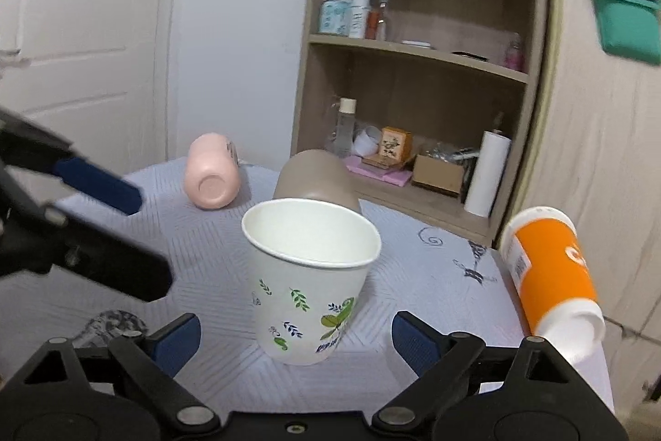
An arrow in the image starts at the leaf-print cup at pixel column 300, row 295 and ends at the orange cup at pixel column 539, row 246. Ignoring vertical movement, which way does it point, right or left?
right
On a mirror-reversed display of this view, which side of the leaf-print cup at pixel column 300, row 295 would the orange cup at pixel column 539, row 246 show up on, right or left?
left
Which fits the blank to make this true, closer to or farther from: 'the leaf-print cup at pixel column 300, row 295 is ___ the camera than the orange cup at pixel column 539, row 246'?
closer to
